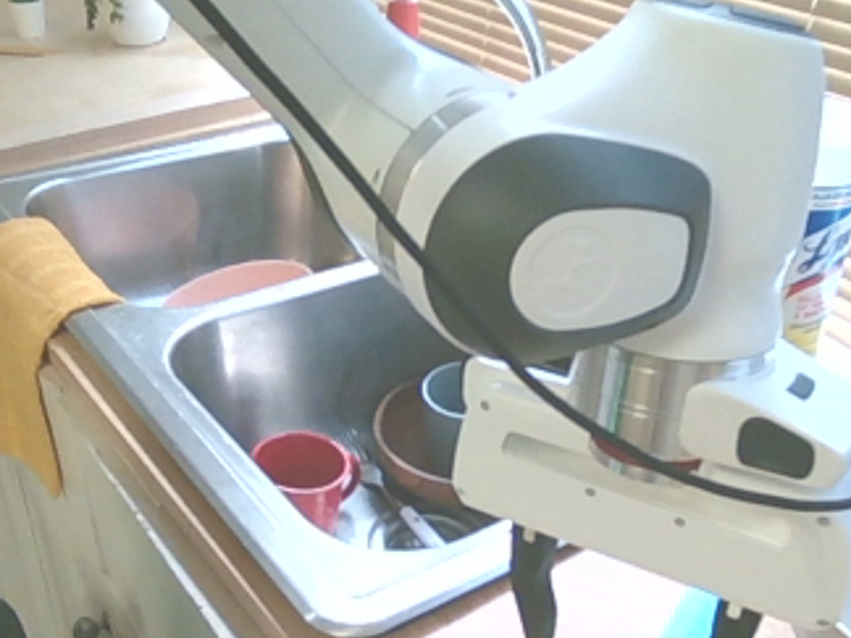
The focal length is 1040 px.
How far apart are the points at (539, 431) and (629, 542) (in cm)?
6.8
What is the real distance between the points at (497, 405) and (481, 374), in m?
0.024
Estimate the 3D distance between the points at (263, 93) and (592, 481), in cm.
23.2
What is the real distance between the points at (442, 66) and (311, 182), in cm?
7.9
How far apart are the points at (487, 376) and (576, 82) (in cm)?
17.9
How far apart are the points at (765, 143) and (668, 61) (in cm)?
4.8
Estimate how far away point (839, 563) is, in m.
0.439
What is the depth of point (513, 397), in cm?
50.7
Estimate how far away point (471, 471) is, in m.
0.541
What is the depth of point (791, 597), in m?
0.464
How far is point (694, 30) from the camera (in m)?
0.367
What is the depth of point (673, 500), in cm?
48.1
